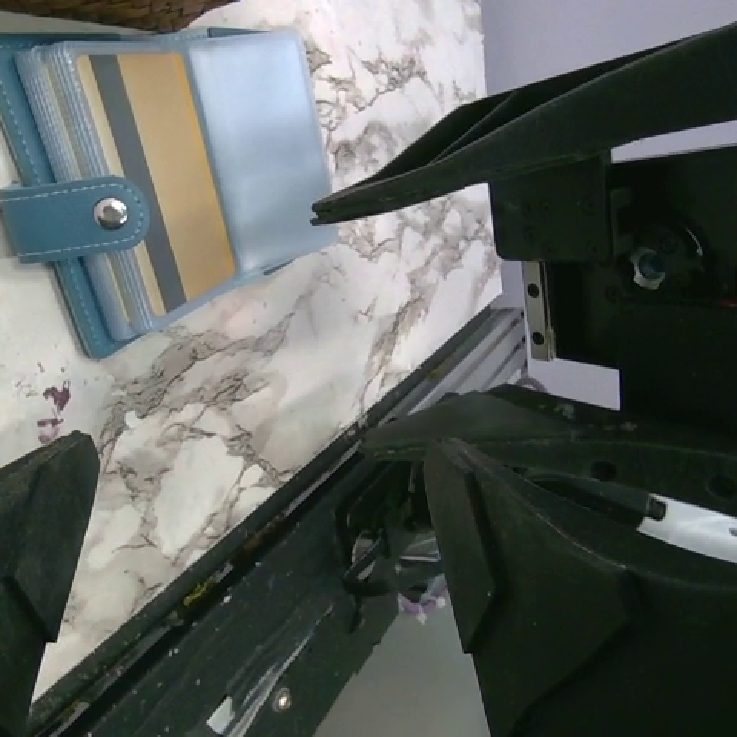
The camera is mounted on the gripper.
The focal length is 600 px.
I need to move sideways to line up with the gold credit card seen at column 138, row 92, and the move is 4.3 cm to the left.
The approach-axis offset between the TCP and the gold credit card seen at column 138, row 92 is 12.4 cm.
